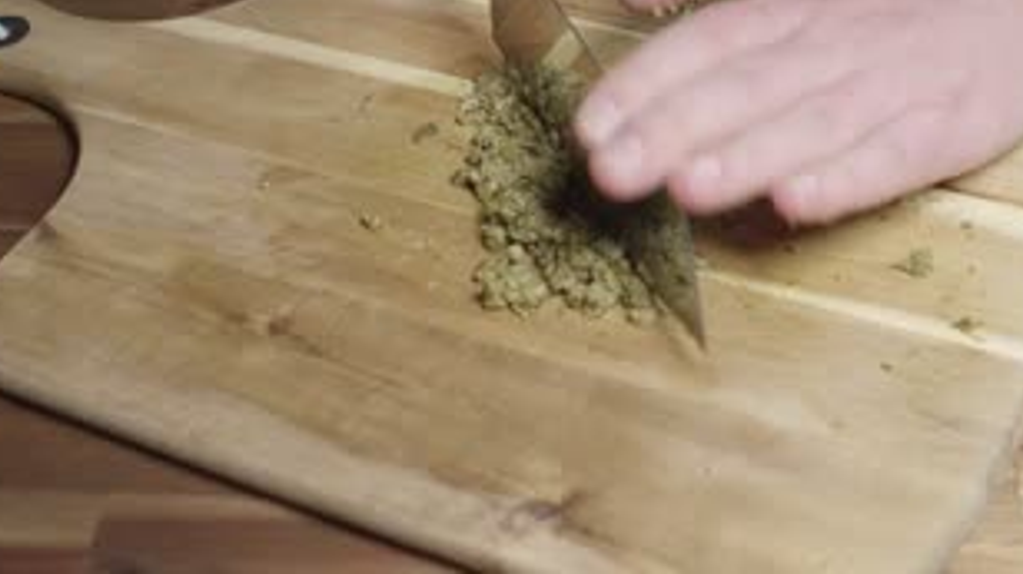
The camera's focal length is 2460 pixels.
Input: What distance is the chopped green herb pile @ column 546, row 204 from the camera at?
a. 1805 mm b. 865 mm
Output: b
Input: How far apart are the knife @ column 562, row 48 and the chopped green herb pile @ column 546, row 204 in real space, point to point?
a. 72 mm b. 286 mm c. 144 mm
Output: a
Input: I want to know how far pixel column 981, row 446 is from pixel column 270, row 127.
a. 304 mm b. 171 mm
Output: a
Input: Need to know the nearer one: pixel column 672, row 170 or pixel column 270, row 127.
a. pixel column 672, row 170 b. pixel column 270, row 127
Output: a
